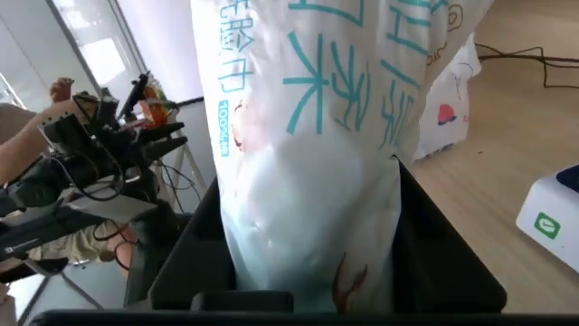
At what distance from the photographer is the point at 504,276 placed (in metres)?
0.232

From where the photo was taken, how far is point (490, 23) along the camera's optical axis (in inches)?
26.10

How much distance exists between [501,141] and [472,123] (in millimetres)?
61

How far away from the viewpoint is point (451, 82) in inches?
14.55

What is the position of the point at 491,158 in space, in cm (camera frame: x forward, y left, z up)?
(35.2, -24.7, 0.5)

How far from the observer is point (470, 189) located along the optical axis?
31.9 centimetres

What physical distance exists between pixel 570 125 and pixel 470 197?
19.3 centimetres

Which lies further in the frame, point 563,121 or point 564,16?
point 564,16

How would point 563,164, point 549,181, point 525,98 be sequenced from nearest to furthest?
point 549,181 < point 563,164 < point 525,98

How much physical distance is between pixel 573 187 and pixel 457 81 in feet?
0.663

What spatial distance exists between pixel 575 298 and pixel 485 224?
0.080 m

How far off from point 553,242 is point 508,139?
0.689 ft

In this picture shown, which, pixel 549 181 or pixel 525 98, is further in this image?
pixel 525 98

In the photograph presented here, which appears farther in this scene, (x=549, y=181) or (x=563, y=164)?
(x=563, y=164)

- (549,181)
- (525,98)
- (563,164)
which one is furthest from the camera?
(525,98)

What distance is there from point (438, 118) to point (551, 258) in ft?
0.598

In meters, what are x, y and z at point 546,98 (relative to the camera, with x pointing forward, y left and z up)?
(0.435, -0.389, 0.096)

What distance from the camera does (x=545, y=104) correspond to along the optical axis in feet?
1.384

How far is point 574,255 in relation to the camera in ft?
0.647

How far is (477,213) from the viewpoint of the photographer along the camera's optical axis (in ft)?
0.953

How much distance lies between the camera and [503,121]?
413 millimetres

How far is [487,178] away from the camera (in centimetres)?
32.6

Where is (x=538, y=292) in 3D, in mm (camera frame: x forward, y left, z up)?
(216, -187, -96)
